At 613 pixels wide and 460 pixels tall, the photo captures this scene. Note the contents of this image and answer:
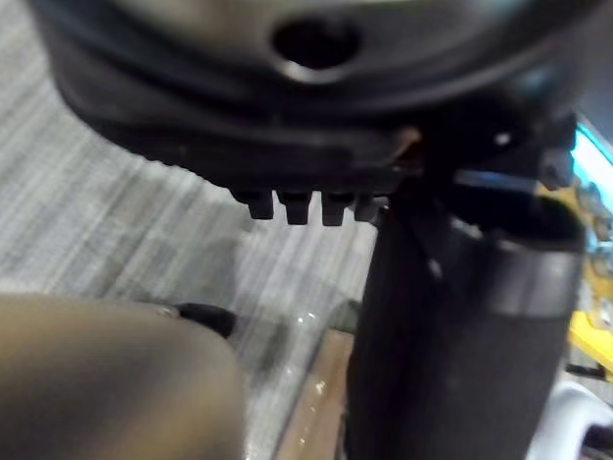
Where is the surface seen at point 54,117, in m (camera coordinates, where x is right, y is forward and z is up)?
(-0.447, 0.546, 0.199)

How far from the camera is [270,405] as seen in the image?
580 mm

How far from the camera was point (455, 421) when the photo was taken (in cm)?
4.4

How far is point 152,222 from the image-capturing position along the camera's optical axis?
22.19 inches

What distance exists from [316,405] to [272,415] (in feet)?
0.41

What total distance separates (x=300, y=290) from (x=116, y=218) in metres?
0.38

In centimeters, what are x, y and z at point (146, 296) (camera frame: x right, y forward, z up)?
(-29.0, 53.9, -12.1)

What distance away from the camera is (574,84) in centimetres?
4.5

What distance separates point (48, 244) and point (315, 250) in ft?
1.60

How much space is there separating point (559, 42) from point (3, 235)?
0.69 metres

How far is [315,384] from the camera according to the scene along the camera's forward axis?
540mm

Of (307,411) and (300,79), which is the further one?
(307,411)

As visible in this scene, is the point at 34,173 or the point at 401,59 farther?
the point at 34,173

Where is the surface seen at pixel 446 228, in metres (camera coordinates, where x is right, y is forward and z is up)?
(0.022, 0.045, 0.000)

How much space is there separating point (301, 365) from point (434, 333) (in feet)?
2.09

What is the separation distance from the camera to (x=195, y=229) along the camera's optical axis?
58.6cm

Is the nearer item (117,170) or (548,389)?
(548,389)

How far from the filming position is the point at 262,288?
611 mm

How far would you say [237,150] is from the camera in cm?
5.7

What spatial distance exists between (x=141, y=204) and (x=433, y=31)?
0.61 meters

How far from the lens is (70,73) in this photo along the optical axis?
46 millimetres
